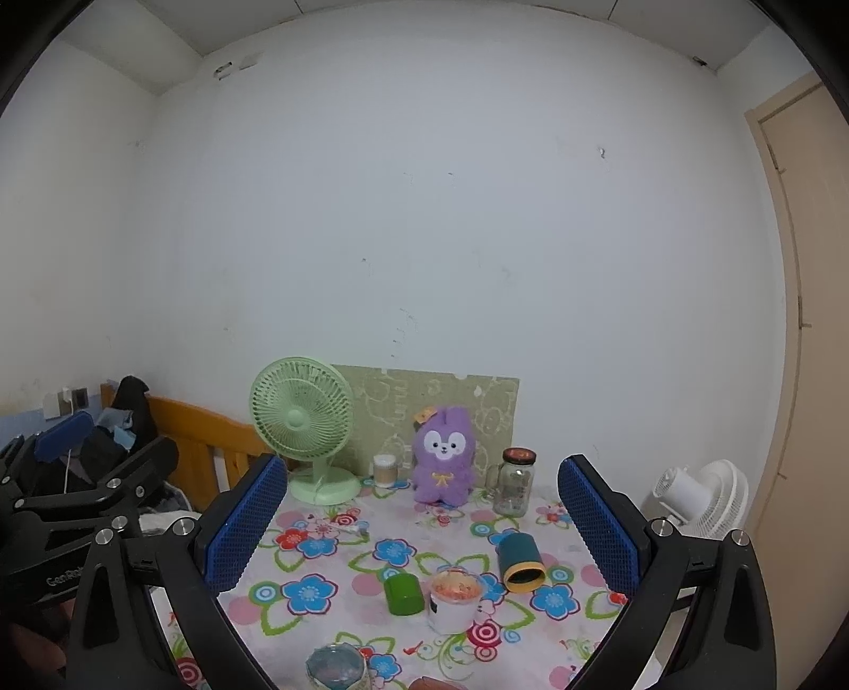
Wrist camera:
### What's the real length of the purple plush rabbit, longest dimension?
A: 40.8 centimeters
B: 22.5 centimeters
B

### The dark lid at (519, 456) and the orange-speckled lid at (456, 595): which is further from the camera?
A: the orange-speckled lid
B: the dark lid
B

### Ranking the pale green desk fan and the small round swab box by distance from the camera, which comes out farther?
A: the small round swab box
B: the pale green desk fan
A

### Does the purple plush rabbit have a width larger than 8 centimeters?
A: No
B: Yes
B

